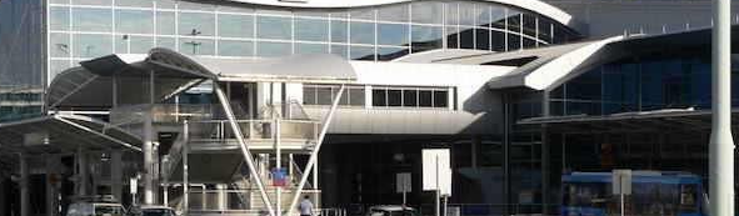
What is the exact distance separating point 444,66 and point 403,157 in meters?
8.11

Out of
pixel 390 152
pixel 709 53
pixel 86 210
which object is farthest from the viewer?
pixel 390 152

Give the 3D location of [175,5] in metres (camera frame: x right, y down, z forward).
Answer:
(-10.14, -5.37, 77.36)

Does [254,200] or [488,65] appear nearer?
[254,200]

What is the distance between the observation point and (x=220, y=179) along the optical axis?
6039cm

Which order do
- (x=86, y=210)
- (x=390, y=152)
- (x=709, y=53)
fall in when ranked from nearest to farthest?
(x=86, y=210)
(x=709, y=53)
(x=390, y=152)

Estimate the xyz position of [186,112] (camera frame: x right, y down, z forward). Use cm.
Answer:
(-725, 20, 5866)

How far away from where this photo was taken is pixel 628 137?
205 ft

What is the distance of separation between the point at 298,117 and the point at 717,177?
36.7 m

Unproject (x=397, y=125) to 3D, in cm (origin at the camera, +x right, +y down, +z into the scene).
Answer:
(126, 80, 6712)

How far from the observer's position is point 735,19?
231ft

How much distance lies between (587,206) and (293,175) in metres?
12.6

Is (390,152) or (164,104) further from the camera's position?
(390,152)

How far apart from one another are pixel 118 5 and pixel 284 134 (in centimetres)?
2245

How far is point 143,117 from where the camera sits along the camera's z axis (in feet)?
191

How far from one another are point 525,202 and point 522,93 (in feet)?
17.3

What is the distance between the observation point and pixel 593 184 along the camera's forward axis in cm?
5765

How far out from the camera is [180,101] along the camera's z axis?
69852 mm

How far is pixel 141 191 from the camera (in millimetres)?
59397

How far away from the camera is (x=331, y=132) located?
67.7 m

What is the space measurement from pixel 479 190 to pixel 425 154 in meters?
43.0

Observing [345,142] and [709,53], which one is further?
[345,142]

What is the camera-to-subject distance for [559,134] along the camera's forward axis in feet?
216
